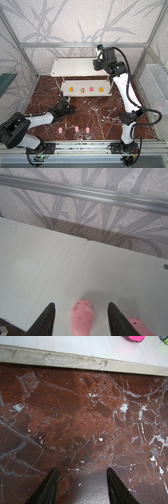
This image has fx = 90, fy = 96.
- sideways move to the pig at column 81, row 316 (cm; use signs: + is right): 0.4
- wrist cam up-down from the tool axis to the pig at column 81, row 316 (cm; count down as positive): 4.6
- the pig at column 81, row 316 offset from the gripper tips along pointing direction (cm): 1.9
